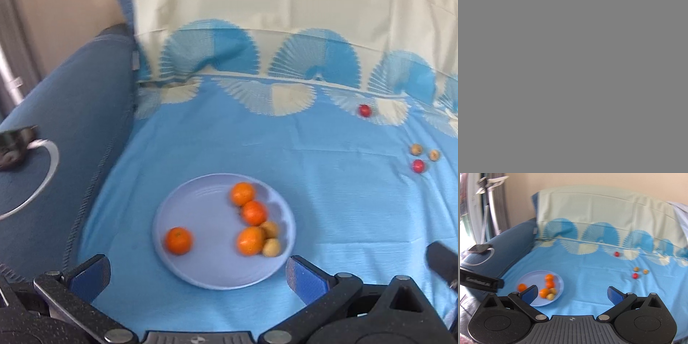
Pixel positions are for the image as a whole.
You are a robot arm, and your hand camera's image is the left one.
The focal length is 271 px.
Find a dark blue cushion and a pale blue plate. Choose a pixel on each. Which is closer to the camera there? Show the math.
Dark blue cushion: pixel (26, 175), depth: about 28.5 cm
Pale blue plate: pixel (207, 269), depth: about 34.7 cm
Compare the depths: 28.5 < 34.7
Answer: dark blue cushion
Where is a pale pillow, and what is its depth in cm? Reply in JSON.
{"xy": [280, 4], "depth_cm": 52.4}
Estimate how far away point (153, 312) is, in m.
0.316
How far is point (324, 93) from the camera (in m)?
0.617
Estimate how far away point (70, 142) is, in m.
0.369
